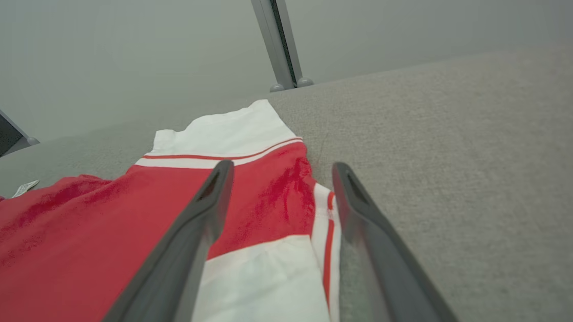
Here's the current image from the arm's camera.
Has the garment at pixel (61,238) got more than 5.2 in of space between it and the camera?
yes
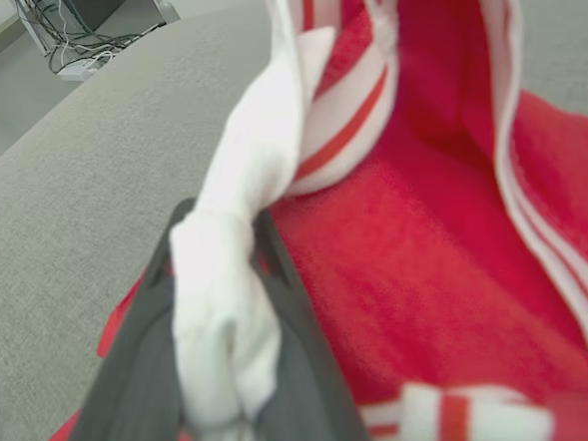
Has the surface at (112,23) got more than 100 in of space between it and the camera?
no
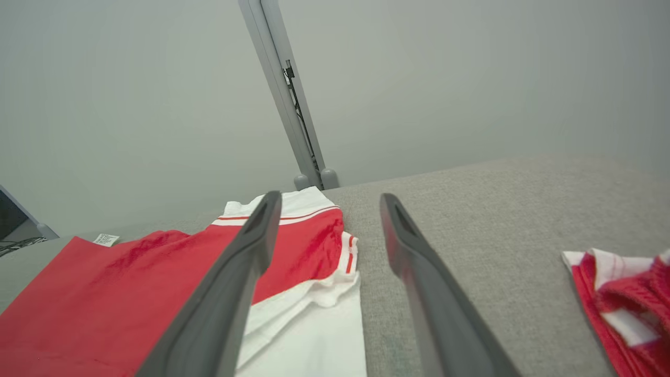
Has the sleeve at pixel (314,319) got more than 4 in of space between it and the camera?
yes
